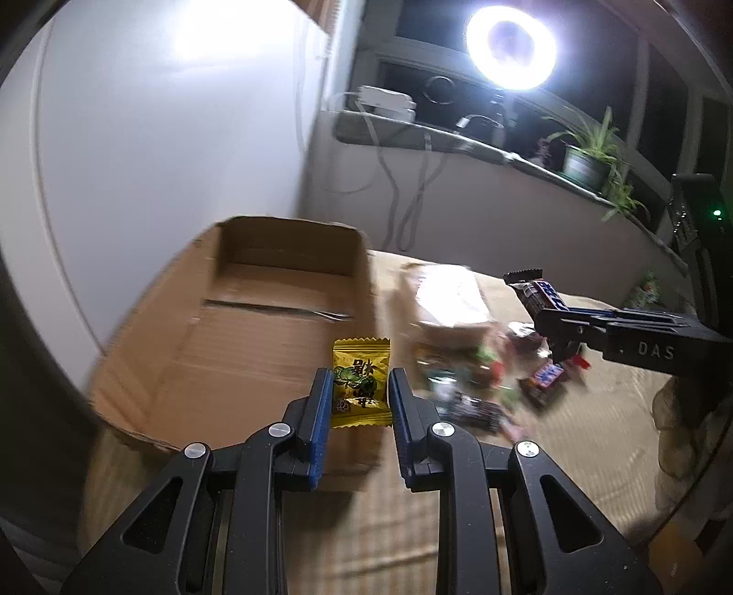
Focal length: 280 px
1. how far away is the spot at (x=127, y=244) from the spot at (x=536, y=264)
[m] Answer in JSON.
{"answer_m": 0.887}
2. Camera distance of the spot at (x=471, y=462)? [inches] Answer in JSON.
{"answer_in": 2.4}
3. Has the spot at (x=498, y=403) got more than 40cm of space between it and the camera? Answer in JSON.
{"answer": false}
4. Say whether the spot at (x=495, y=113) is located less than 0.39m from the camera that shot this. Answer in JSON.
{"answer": false}
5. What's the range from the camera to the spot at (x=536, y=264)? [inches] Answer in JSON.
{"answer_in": 27.6}
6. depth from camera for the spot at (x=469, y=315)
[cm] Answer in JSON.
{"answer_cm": 27.1}
